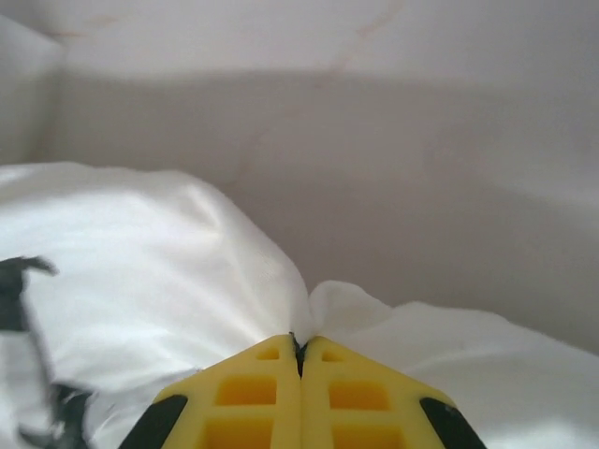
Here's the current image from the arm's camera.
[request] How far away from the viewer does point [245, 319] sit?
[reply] approximately 17 cm
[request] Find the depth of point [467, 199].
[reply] approximately 15 cm
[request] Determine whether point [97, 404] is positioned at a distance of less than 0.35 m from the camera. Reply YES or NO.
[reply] YES
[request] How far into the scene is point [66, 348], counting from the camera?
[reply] approximately 23 cm
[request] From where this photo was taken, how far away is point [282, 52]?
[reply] approximately 16 cm
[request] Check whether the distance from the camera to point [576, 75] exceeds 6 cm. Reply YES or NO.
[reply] YES
